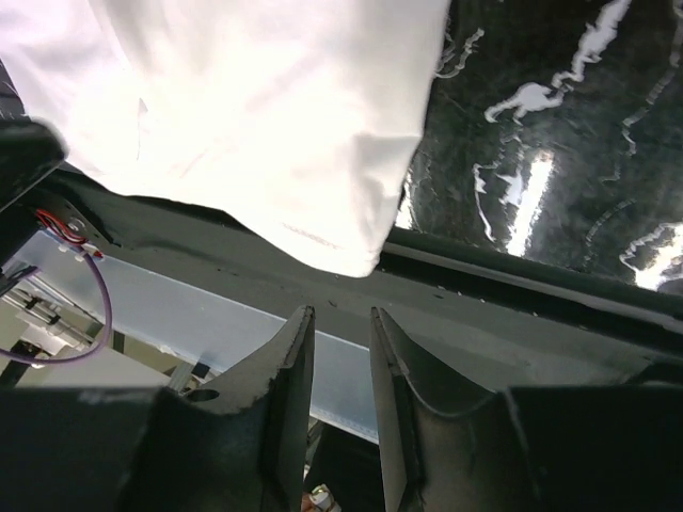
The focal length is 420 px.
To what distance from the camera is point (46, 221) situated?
1.283 ft

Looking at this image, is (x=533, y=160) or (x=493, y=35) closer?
(x=493, y=35)

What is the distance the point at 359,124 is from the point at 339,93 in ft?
0.04

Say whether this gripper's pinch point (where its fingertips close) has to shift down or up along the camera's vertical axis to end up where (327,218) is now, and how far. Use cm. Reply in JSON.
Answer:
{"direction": "up", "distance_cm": 3.8}

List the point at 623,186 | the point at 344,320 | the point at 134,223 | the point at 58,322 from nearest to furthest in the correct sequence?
the point at 623,186, the point at 344,320, the point at 134,223, the point at 58,322

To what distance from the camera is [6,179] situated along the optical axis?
0.346 feet

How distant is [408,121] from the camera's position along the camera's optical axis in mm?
144

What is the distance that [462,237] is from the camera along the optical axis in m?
0.19

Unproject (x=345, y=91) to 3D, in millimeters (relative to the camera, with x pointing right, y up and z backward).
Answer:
(0, 58, -142)

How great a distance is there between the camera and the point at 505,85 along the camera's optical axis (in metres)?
0.13

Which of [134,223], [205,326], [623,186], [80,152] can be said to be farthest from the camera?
[205,326]

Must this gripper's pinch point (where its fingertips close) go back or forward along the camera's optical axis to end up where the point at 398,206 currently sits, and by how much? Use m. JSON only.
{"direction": "forward", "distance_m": 0.042}

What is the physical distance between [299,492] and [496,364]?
20.2cm

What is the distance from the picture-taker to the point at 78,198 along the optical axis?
346mm

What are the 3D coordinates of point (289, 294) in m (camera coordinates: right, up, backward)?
(-0.043, -0.026, -0.322)

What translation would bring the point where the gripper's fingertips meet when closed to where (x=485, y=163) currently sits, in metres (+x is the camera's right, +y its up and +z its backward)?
(0.053, 0.055, -0.004)

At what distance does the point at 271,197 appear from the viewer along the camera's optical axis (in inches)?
7.60

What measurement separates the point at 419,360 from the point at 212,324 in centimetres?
44.5

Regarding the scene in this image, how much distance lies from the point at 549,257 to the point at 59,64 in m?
0.24

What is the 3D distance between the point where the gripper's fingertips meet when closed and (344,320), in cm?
17.0

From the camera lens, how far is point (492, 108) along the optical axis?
134mm

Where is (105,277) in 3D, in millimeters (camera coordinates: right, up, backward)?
(-310, -22, -535)

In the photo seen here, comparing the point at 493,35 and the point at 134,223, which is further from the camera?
the point at 134,223

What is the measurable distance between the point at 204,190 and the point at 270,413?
0.16 metres

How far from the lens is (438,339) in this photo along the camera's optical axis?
28.0cm

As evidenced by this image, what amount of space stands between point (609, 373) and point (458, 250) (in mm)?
116

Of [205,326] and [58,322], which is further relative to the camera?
[58,322]
